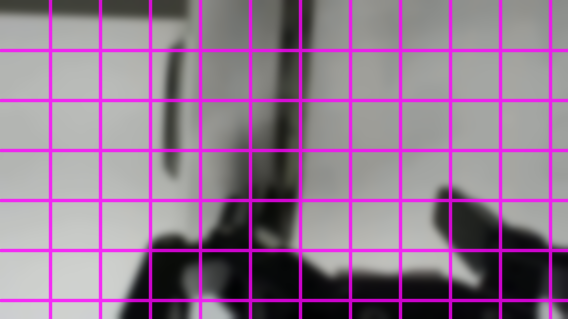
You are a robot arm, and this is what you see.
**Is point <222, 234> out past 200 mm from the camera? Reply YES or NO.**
NO

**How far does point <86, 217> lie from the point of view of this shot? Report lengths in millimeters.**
roughly 457 mm

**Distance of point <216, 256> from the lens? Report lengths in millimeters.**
roughly 110 mm

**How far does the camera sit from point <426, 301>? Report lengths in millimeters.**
roughly 87 mm

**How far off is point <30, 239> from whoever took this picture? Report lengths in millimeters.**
roughly 466 mm

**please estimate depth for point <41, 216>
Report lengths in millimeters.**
roughly 462 mm

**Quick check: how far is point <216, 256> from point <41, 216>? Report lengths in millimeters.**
roughly 477 mm

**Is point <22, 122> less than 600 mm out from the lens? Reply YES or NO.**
YES

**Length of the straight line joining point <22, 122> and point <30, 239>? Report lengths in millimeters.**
roughly 167 mm

